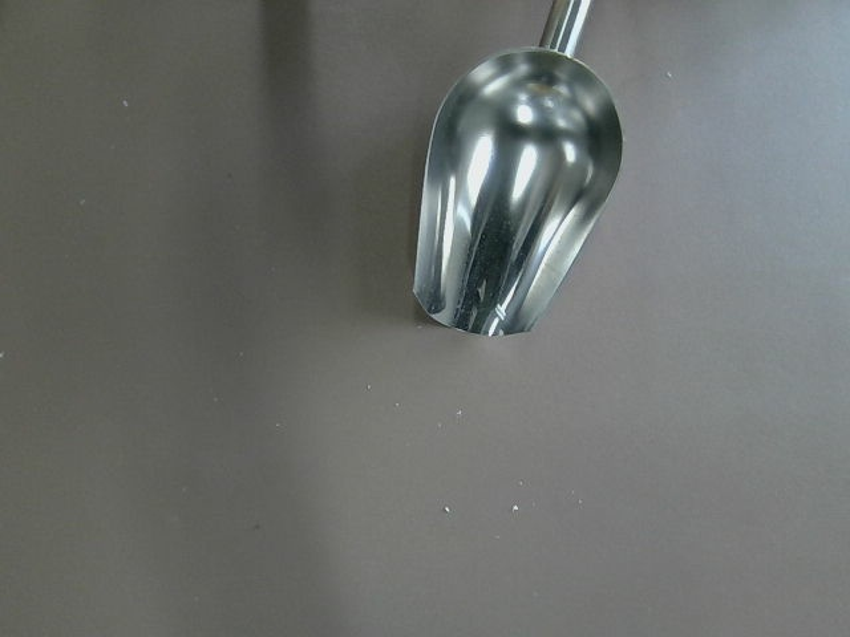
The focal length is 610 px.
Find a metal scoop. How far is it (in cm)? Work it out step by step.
Location: (526, 138)
Opposite edges: (494, 334), (546, 25)
Size in pixels = √((546 − 494)² + (334 − 25)²) = 313 px
Physical size ≈ 15.8 cm
Depth = focal length × physical size / size in pixels = 610 × 15.8 / 313 = 30.8 cm
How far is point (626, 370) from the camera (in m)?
0.36
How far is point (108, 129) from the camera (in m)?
0.33
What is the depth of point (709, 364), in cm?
36.1
